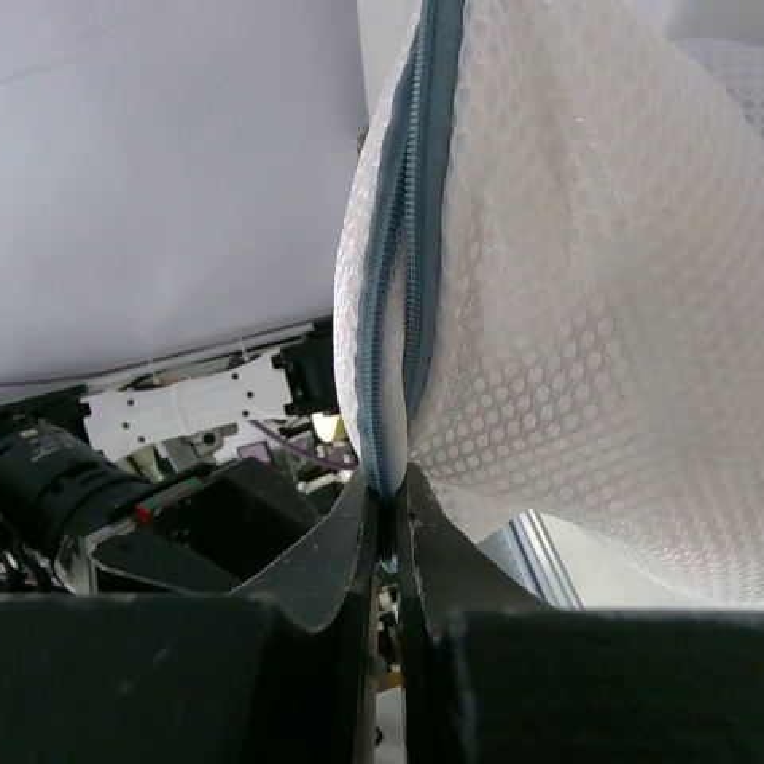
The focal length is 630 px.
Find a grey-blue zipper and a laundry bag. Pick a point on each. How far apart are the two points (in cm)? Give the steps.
Grey-blue zipper: pixel (416, 239), depth ≈ 10.9 cm
Laundry bag: pixel (662, 319), depth ≈ 12.6 cm
Offset across the image ≈ 5.2 cm
Depth offset = 12.6 - 10.9 = 1.7 cm
Total distance = √(offset across the image² + depth offset²) = √(5.2² + 1.7²) = 5.5 cm
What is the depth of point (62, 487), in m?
0.280
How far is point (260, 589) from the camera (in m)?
0.076
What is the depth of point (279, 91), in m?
0.697
